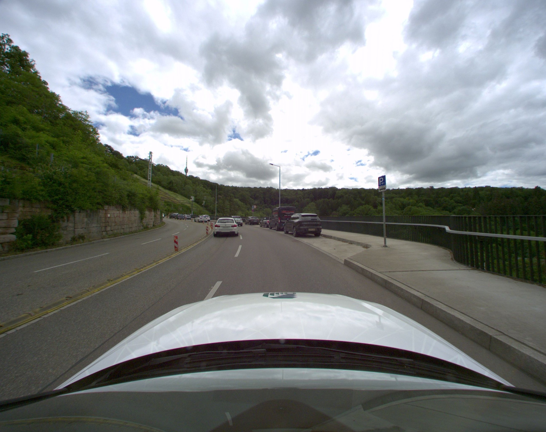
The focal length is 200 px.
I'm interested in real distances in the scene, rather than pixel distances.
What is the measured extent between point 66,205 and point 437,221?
62.0ft

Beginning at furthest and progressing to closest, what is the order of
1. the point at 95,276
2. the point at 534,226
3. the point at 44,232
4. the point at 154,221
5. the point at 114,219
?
1. the point at 154,221
2. the point at 114,219
3. the point at 44,232
4. the point at 95,276
5. the point at 534,226

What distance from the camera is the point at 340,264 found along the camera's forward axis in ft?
20.8

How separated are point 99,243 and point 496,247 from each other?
57.4 ft

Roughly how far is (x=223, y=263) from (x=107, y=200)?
42.1 ft

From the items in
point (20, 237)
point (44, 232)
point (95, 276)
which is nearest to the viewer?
point (95, 276)

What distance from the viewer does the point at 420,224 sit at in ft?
31.9

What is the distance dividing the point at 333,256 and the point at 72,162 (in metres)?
18.2

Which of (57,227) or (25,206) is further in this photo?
(57,227)

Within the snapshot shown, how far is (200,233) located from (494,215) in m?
18.4

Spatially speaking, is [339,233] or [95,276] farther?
[339,233]

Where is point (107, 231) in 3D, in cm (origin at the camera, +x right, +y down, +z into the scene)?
(-1204, 115, 1451)

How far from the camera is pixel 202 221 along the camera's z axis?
37.6 meters

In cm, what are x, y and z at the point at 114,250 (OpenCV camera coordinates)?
(-797, 172, 1004)

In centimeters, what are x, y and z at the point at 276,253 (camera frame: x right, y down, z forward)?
(-2, 157, 833)

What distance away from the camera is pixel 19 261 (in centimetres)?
772

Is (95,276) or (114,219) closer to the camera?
(95,276)

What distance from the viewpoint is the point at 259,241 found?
489 inches

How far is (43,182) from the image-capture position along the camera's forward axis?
35.2 ft

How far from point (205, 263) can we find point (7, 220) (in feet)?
29.1

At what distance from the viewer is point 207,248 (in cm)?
1012

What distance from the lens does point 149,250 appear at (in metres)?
9.81

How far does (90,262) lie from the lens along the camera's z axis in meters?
7.35
